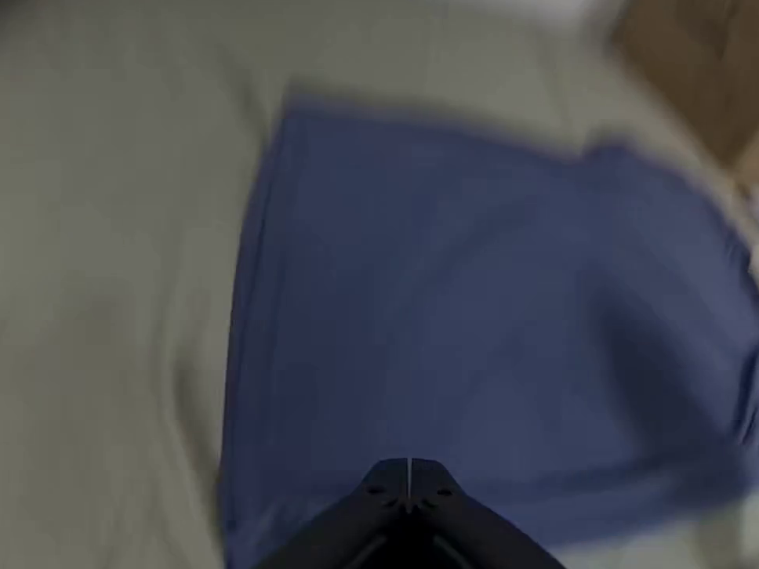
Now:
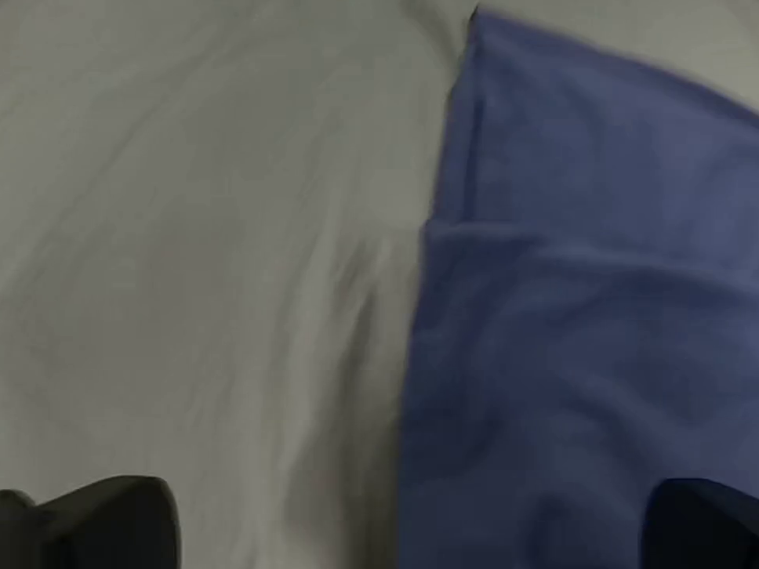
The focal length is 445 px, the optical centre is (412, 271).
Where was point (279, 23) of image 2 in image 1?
[147, 126]
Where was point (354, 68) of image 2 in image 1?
[196, 158]
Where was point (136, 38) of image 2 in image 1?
[49, 140]
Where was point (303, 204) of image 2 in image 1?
[166, 252]
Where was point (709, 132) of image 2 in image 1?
[465, 165]
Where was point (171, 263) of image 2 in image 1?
[92, 293]
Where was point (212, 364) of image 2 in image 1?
[120, 345]
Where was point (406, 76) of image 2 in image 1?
[230, 160]
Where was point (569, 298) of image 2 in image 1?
[323, 291]
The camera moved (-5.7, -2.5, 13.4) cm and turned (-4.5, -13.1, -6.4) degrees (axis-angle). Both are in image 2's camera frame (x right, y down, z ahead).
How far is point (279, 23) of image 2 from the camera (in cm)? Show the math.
Match in image 1: (147, 126)
Lens distortion: too large to triangulate
Depth ≈ 25.8 cm
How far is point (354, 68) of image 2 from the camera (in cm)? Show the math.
Match in image 1: (196, 158)
Lens distortion: too large to triangulate
Depth ≈ 24.1 cm
